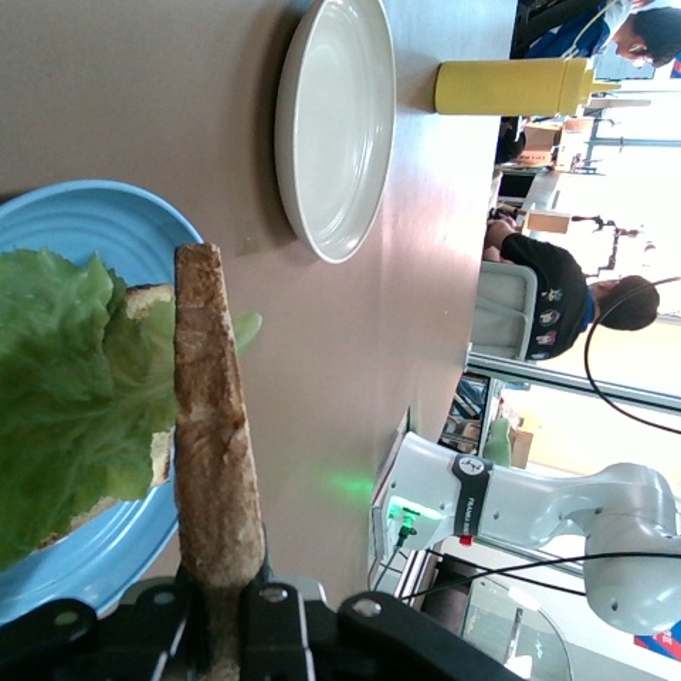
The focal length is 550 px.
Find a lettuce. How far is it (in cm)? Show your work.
Location: (20, 405)
Opposite edges: (32, 250), (32, 552)
Size in the image = 552 − 250 = 302 px
Physical size ≈ 11.4 cm
Depth = focal length × physical size / size in the image = 550 × 11.4 / 302 = 20.8 cm
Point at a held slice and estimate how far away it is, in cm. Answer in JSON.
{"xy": [213, 441], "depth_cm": 13.9}
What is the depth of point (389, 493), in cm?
84.4
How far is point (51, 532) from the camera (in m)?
0.214
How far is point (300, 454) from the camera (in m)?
0.528
